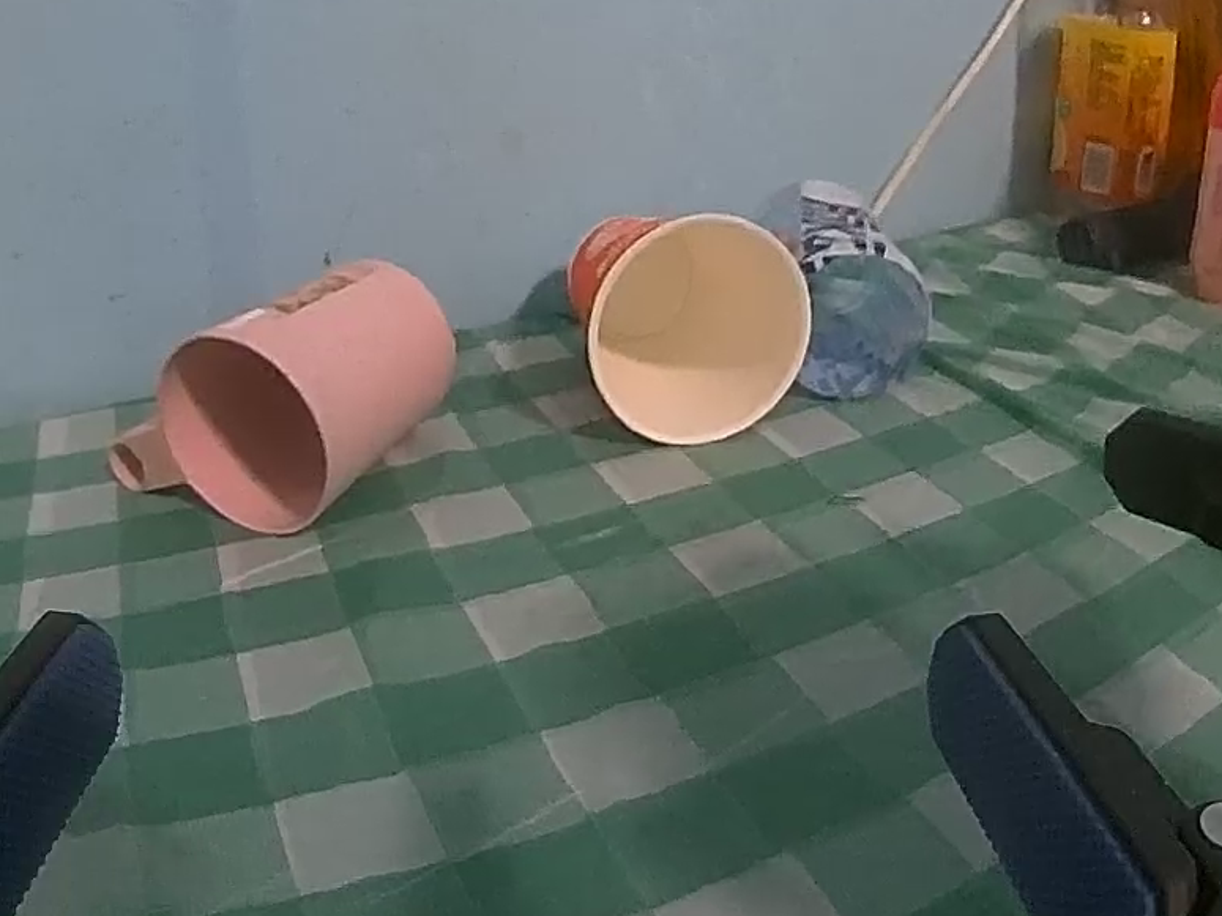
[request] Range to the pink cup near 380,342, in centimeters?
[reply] 33.3 cm.
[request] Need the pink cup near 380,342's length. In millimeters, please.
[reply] It's 113 mm long.
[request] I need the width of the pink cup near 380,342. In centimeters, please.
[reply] That'd be about 6.6 cm.
